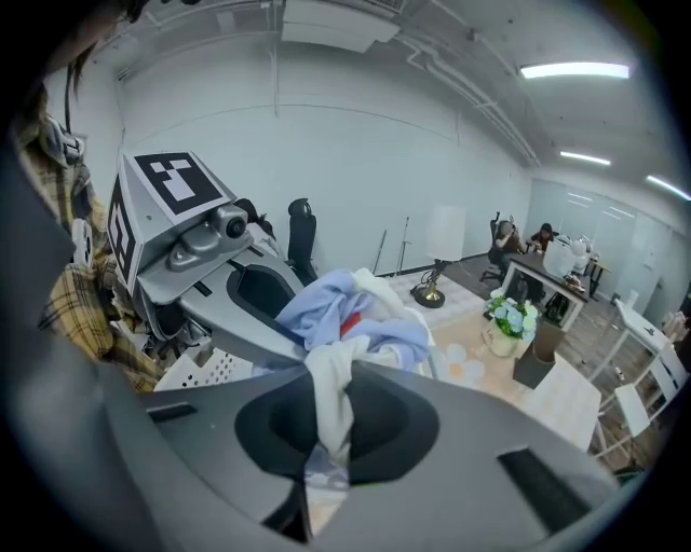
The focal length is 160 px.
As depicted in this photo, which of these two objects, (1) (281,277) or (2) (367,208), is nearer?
(1) (281,277)

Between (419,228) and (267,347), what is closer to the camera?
(267,347)

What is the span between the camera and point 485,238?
2.797 meters

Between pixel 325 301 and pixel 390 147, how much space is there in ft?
6.885

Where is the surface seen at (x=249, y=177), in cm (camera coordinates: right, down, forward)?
(-88.2, -90.1, 124.9)

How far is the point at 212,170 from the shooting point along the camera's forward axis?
109.0 centimetres

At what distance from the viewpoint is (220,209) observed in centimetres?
9.9

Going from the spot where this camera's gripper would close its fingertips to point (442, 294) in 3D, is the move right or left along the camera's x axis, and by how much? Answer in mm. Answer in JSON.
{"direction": "right", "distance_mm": 413}

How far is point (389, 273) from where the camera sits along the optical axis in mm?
2252

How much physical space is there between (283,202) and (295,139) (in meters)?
0.617

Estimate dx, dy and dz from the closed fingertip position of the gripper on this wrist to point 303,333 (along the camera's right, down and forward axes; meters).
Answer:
(-0.022, -0.011, 0.003)

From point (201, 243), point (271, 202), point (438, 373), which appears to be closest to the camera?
point (201, 243)

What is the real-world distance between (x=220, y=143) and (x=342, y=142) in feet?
3.826

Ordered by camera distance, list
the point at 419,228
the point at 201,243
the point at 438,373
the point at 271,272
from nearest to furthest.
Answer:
1. the point at 201,243
2. the point at 271,272
3. the point at 438,373
4. the point at 419,228

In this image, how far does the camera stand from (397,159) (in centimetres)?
160.9

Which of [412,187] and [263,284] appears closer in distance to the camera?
[263,284]

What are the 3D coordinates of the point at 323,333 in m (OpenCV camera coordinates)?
(-0.014, 0.038, 0.100)

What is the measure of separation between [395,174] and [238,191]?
1.692 metres

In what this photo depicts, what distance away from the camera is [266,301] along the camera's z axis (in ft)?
0.481

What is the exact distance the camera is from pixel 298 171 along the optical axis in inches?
54.15

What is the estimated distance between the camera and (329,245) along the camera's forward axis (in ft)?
5.902

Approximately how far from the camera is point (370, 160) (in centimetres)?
153.2

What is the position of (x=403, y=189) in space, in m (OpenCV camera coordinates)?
(0.707, -1.042, 1.790)

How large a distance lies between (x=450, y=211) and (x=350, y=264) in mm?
1570

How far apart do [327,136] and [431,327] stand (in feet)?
5.870

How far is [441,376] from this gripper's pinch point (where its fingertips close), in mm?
149

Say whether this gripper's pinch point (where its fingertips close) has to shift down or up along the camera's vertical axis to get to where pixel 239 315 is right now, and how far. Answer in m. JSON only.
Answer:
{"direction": "up", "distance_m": 0.027}
